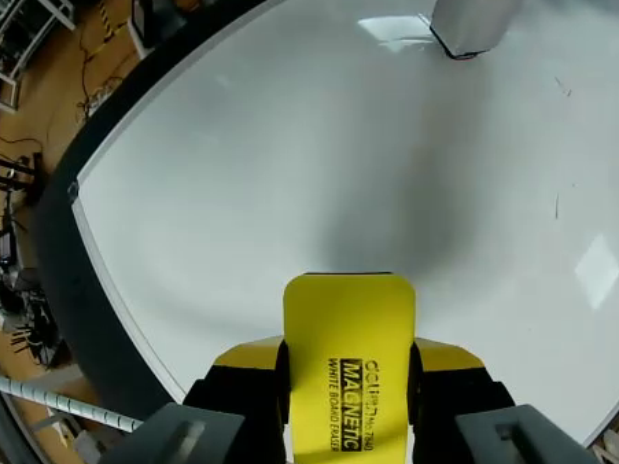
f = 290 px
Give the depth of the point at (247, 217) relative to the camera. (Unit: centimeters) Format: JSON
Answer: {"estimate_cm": 20.1}
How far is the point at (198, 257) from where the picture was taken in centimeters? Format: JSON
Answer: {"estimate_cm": 20.5}
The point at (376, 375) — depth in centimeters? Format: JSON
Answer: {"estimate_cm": 9.2}
